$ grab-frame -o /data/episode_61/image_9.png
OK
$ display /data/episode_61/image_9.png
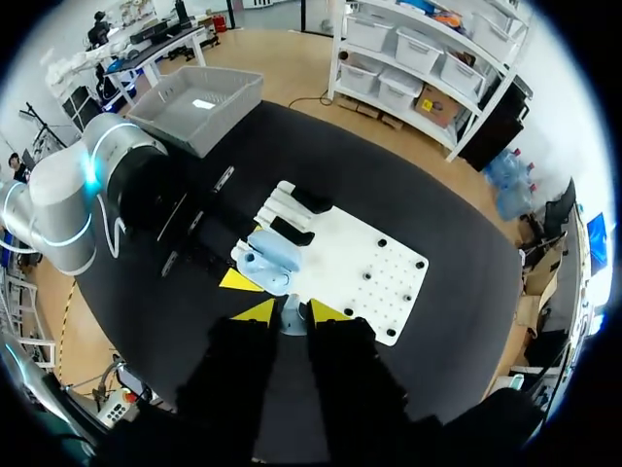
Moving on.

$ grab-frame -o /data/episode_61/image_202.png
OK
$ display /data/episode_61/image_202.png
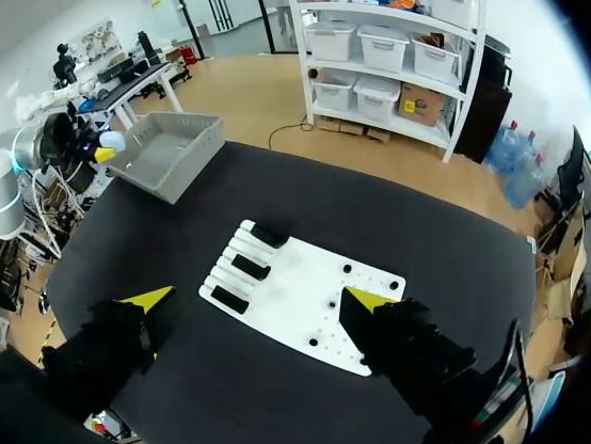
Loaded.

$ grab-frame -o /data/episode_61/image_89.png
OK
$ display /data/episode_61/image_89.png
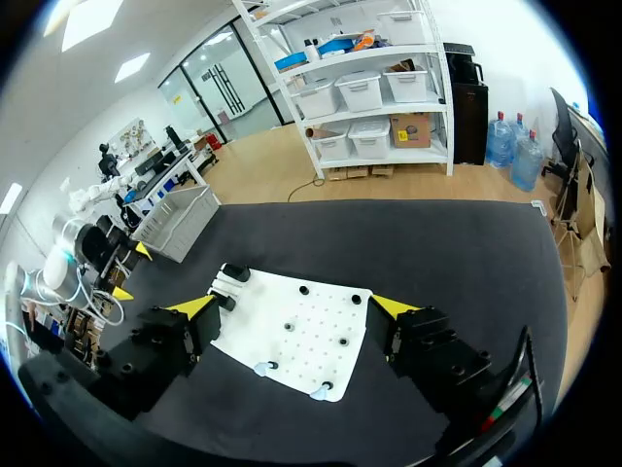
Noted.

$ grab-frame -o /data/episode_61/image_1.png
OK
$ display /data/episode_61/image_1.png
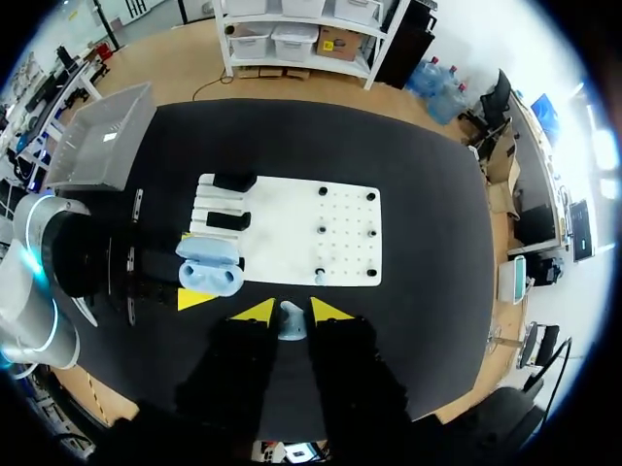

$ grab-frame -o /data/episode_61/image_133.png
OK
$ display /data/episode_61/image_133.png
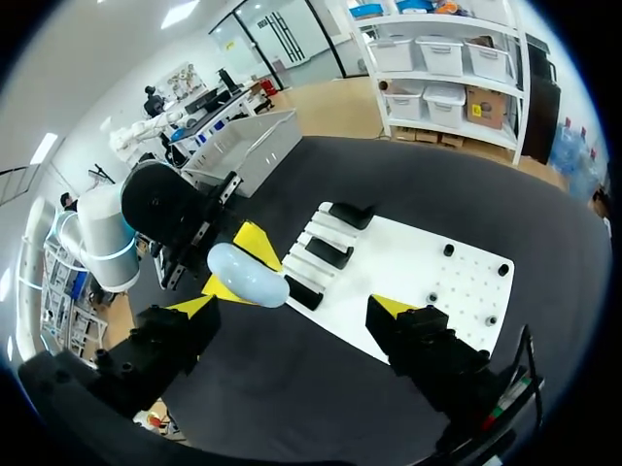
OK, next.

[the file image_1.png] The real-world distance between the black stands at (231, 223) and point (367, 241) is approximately eight inches.
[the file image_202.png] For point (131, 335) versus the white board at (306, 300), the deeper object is the white board at (306, 300).
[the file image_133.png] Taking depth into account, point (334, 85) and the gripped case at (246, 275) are one hundred forty-two inches apart.
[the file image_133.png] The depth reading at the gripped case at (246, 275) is four inches.
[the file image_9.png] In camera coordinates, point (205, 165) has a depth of fifteen inches.
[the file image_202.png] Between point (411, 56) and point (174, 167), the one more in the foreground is point (174, 167).
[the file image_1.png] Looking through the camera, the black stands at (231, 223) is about eleven inches away.
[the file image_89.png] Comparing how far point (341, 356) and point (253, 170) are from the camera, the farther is point (253, 170).
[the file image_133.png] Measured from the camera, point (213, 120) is fifty-nine inches away.
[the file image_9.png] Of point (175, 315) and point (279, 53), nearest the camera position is point (175, 315).
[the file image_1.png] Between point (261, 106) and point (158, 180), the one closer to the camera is point (158, 180).
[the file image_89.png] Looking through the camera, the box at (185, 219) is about nineteen inches away.
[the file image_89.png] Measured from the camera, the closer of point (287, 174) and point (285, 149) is point (287, 174).
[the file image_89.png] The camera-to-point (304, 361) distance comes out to nine inches.
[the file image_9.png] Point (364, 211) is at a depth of thirteen inches.
